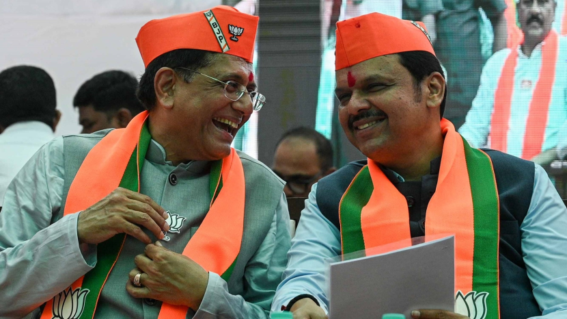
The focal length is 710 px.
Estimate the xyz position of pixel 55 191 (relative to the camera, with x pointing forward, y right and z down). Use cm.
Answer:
(262, -84, 12)

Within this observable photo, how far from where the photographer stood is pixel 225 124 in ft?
9.41

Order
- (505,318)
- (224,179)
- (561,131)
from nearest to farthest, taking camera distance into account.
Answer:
1. (505,318)
2. (224,179)
3. (561,131)

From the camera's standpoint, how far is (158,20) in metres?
2.97

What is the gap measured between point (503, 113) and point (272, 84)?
4.66ft

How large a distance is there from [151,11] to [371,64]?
2308 millimetres

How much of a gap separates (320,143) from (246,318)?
2.09m

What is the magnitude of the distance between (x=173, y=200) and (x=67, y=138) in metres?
0.51

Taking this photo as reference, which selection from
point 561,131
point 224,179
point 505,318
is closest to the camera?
point 505,318

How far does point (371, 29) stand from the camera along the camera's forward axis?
2730 mm

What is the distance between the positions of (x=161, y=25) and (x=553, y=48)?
247 centimetres

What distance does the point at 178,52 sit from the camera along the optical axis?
113 inches

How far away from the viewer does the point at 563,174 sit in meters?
4.01

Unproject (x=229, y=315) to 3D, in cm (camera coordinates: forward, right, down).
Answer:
(246, -19, 54)

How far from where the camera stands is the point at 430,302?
2006mm

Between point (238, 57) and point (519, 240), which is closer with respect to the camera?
point (519, 240)

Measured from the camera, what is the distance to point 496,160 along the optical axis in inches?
103

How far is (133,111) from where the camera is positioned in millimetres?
4473

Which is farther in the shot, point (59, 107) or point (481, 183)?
point (59, 107)

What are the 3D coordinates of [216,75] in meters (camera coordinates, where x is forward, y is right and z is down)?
(2.82, -0.27, -0.33)

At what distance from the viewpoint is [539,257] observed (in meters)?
2.37

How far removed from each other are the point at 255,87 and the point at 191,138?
407mm
